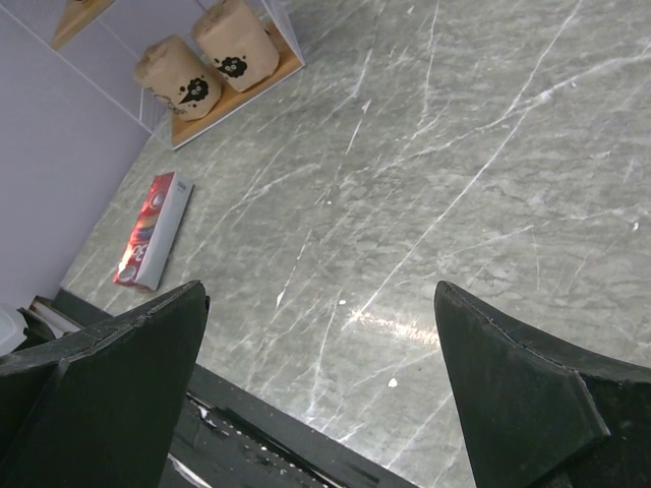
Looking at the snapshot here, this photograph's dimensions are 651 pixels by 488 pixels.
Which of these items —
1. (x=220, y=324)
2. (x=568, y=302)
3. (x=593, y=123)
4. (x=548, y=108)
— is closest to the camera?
(x=568, y=302)

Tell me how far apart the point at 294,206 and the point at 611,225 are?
36.7cm

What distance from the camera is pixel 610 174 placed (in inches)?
15.12

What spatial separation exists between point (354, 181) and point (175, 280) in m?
0.309

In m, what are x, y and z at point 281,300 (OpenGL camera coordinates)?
(-0.064, -0.072, -0.497)

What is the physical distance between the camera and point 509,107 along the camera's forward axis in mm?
470

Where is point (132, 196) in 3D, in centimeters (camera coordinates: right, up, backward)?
(-38.6, 8.7, -76.4)

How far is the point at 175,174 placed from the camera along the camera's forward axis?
653mm

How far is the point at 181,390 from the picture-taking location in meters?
0.126

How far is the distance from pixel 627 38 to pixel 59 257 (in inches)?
37.72

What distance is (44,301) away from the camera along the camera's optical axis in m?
0.752

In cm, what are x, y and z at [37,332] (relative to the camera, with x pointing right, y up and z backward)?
(-36.7, -11.3, -49.0)

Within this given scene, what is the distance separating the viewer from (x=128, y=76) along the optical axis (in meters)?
0.815

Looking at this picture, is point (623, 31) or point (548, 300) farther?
point (623, 31)

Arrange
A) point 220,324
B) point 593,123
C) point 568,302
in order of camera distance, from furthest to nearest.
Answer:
point 220,324 > point 593,123 > point 568,302

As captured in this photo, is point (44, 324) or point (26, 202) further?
point (26, 202)

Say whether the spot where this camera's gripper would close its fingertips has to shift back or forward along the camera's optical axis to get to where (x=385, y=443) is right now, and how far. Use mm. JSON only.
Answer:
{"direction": "forward", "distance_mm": 221}

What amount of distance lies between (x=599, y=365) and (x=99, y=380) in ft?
0.324

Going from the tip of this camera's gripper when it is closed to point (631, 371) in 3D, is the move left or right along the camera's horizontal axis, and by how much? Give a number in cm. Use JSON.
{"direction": "right", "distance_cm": 5.7}

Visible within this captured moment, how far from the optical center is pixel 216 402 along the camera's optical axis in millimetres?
477

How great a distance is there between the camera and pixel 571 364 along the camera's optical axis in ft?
0.238

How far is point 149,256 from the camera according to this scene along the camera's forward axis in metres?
0.600

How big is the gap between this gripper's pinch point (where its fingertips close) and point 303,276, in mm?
350

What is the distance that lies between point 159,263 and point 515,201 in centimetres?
50.5

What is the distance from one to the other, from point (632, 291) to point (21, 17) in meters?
0.935

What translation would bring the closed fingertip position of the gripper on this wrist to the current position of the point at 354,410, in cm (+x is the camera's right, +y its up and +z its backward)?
(2.7, -14.9, -24.7)

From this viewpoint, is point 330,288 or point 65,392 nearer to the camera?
point 65,392
